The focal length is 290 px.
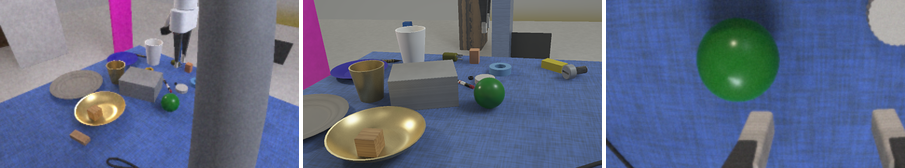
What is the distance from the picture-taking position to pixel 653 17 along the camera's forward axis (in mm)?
272

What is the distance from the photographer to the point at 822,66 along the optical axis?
0.845 feet

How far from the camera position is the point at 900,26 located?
21.5cm

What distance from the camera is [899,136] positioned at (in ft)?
0.270

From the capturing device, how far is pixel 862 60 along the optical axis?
0.814ft

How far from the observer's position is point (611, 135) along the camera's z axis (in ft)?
1.147
